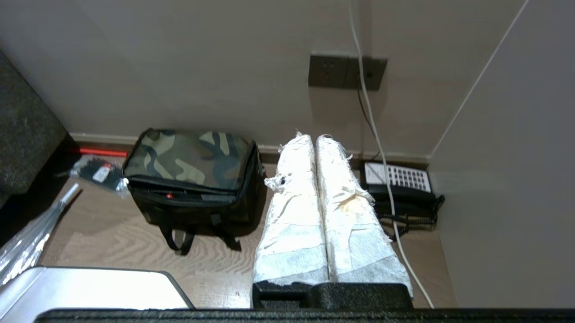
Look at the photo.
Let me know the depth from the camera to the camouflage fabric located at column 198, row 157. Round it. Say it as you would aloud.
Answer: thirty inches
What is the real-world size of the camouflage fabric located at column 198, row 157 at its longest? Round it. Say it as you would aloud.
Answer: twelve inches
